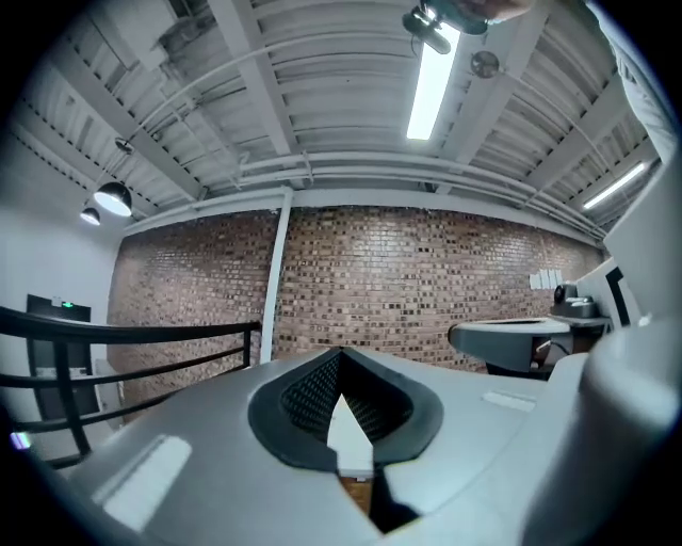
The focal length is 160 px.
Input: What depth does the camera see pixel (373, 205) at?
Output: Pixel (373, 205) sits about 1.83 m away.
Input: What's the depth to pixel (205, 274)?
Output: Close to 1.74 m.
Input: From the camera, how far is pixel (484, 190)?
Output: About 1.51 m from the camera.
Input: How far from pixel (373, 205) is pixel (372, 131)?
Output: Just about 0.85 m.
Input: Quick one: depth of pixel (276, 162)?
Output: Approximately 1.42 m.
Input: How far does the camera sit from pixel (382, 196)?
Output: The depth is 1.86 m.
